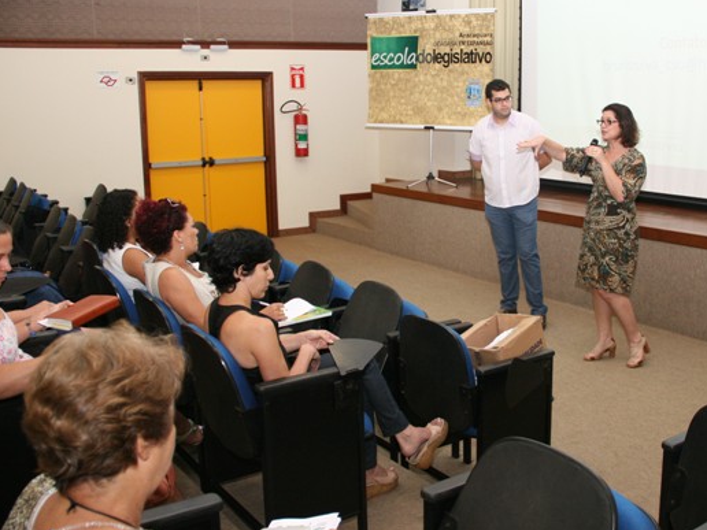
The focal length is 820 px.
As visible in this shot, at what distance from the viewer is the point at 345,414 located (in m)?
2.94

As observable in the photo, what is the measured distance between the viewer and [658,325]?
5.65m

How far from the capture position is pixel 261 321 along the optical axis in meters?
2.84

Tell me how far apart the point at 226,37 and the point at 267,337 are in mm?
6753

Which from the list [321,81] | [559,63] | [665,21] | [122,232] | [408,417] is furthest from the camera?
[321,81]

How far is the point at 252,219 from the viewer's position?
948cm

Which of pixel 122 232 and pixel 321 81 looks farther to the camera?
pixel 321 81

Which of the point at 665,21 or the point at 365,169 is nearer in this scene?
the point at 665,21

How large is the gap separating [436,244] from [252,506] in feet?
15.1

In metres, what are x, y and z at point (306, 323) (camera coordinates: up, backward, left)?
(-0.27, -3.81, 0.22)

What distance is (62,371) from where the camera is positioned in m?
1.50

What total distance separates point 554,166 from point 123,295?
4.74 m

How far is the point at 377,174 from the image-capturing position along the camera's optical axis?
1009 cm

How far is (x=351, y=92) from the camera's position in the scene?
31.9 feet

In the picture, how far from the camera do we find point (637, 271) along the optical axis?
5.73m

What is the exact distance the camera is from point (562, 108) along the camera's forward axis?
7.24 metres

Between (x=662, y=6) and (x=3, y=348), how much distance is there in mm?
5311

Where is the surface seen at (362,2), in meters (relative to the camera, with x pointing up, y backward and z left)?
(3.09, -9.70, -0.11)

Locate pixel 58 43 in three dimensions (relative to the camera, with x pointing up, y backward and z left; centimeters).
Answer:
(213, -805, 284)

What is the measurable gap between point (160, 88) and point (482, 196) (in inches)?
143

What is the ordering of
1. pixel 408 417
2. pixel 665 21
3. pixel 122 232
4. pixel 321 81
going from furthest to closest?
pixel 321 81 → pixel 665 21 → pixel 122 232 → pixel 408 417

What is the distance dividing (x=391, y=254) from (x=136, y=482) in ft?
22.7

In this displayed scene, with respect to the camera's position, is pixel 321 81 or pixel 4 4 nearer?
pixel 4 4
